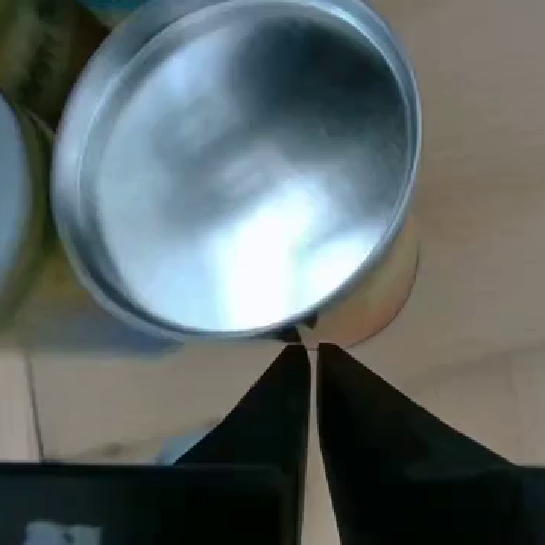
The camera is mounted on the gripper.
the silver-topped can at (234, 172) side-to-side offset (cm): 1.6 to the left
